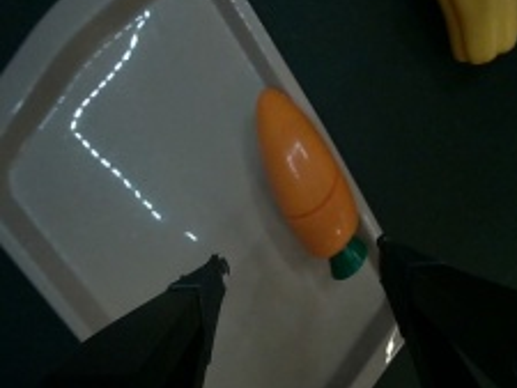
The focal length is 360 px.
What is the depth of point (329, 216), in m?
0.170
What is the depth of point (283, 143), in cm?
16.5
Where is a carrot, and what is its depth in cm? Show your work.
Position in the image: (306, 171)
Edges: (277, 199), (335, 168)
Apparent span = √((335 − 277)² + (199 − 168)²) = 66 px
Actual span ≈ 3.0 cm
Distance from the camera = focal length × actual span ÷ apparent span = 360 × 3.0 ÷ 66 = 16.4 cm
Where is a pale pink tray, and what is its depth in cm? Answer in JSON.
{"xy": [139, 120], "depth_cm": 17.8}
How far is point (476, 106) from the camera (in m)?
0.204
